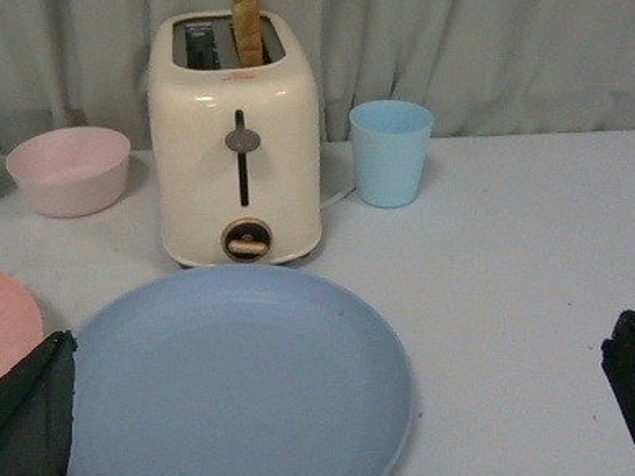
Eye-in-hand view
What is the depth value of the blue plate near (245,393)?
42.1 cm
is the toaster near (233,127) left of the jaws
Yes
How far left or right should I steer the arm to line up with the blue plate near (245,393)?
Left by 1.9 cm
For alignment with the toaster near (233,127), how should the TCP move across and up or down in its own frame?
Left by 2.9 cm; down by 12.2 cm
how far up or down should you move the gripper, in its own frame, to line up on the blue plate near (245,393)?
Down by 25.5 cm
